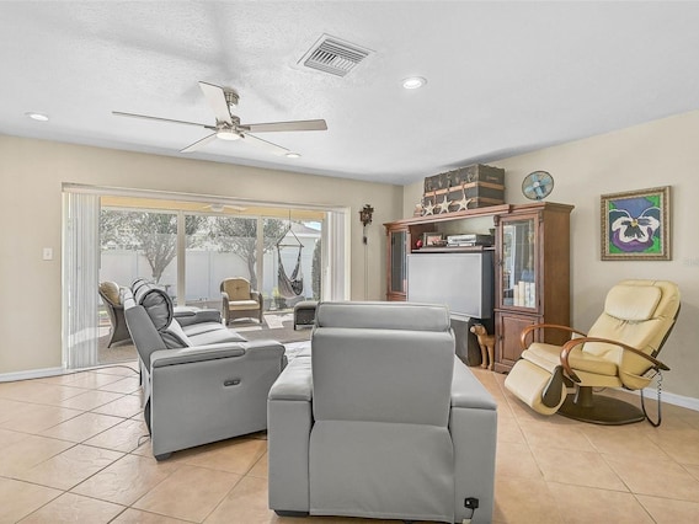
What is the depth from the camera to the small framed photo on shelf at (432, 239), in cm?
498.0
